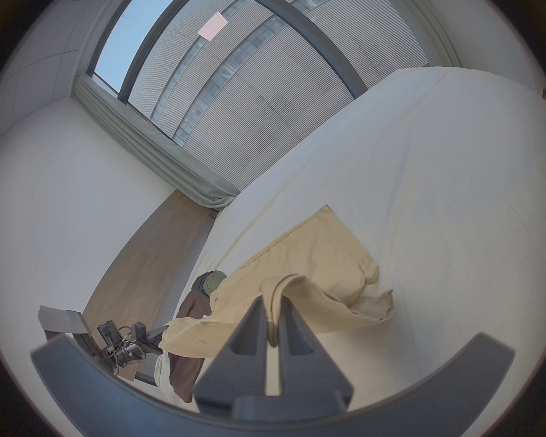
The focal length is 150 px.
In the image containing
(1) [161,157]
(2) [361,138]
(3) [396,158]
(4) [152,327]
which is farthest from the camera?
(1) [161,157]

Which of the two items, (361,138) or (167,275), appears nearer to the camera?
(361,138)

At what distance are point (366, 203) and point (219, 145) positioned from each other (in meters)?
1.25

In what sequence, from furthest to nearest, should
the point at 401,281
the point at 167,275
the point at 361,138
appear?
the point at 167,275 > the point at 361,138 > the point at 401,281

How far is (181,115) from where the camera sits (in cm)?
94.1

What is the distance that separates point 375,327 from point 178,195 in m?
1.50

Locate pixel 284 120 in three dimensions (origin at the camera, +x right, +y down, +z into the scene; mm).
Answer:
(92, -753, 1038)

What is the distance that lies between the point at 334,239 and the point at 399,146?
11.81 inches

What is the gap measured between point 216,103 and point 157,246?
1167mm

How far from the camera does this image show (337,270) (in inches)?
9.72

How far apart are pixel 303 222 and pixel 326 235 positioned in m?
0.10

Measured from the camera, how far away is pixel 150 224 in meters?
0.93

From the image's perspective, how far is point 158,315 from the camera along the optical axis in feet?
2.21

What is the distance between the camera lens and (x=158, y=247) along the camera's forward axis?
0.89 m

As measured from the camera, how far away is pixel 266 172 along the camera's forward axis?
1.11 meters

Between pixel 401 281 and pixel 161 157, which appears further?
pixel 161 157

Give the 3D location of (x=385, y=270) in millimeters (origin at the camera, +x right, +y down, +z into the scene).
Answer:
(171, 78, 190)

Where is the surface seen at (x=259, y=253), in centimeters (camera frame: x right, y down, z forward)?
(-4.3, 11.2, 47.4)

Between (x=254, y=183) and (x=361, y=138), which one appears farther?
(x=254, y=183)

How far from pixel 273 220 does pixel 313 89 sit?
41.47 inches

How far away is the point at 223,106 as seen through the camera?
38.67 inches

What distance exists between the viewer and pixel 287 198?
573mm

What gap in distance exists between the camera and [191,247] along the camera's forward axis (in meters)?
1.08
